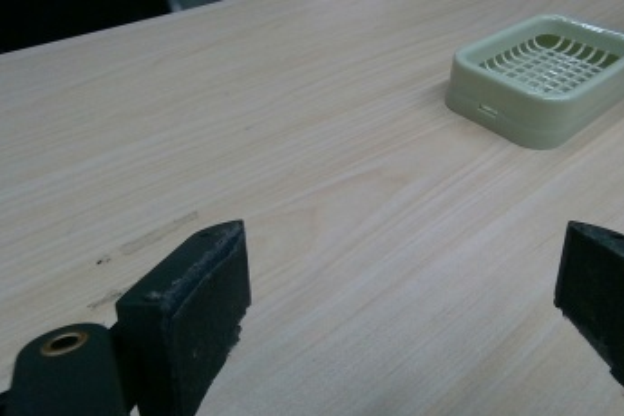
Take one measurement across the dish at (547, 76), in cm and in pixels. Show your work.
True size ≈ 11.3 cm
Opposite edges: (454, 56), (614, 101)
Size in pixels = √((614 − 454)² + (101 − 56)²) = 166 px
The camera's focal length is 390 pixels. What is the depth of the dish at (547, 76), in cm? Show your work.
Depth = focal length × true size / size in pixels = 390 × 11.3 / 166 = 26.5 cm
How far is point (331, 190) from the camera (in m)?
0.222
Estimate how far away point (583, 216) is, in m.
0.205
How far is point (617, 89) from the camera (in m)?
0.259
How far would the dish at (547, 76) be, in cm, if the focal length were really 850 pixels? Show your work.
Depth = focal length × true size / size in pixels = 850 × 11.3 / 166 = 57.9 cm
